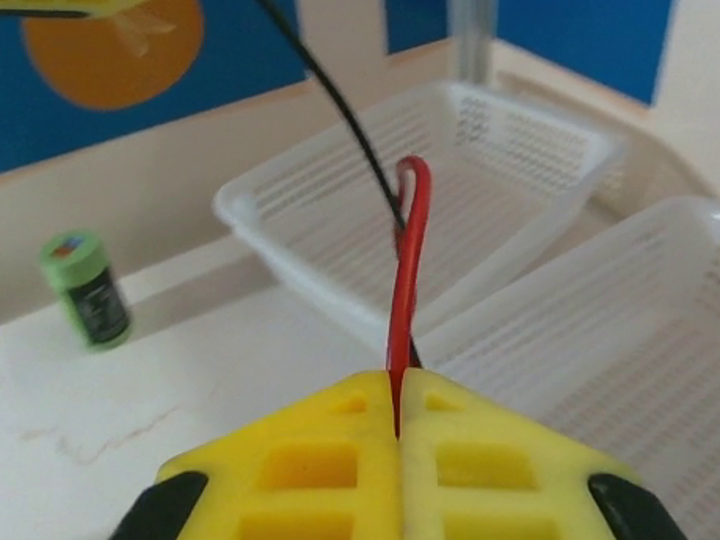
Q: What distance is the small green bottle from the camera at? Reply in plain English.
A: Close to 20.1in.
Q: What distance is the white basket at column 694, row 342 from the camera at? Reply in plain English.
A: Close to 20.8in.
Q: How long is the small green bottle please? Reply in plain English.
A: Around 4.4in, longest side.
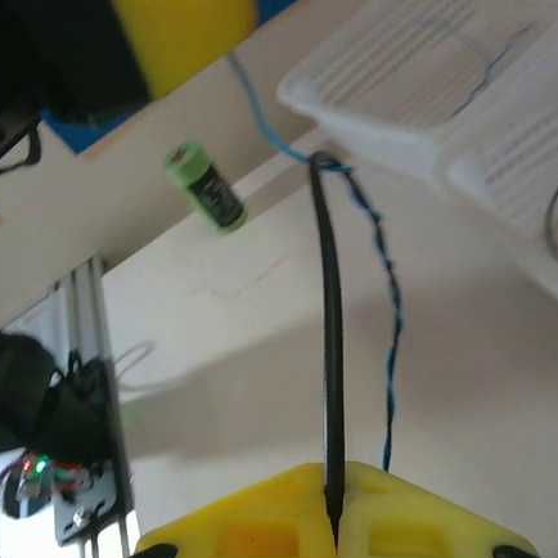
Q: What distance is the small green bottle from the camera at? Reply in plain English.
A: Close to 21.6in.
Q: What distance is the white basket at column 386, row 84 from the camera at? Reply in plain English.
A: Close to 24.4in.
